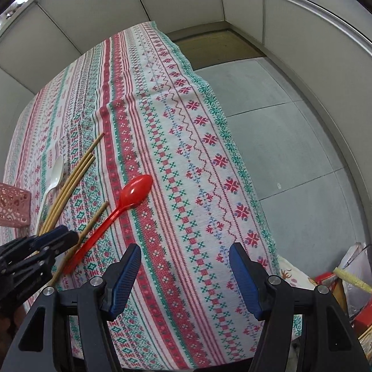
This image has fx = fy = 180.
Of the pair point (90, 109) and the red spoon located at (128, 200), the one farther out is point (90, 109).
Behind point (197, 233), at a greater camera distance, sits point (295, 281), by 27 mm.
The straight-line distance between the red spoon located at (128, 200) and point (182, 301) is 126 mm.
